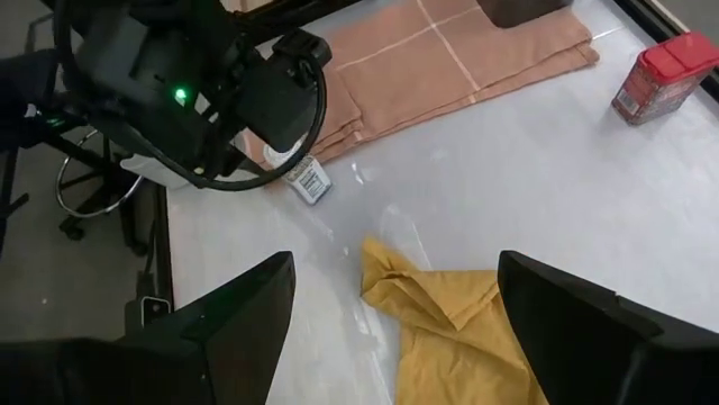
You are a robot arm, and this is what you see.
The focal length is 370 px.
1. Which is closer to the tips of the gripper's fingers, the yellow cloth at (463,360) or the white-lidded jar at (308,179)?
the yellow cloth
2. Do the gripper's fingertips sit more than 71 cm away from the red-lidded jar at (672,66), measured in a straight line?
nope
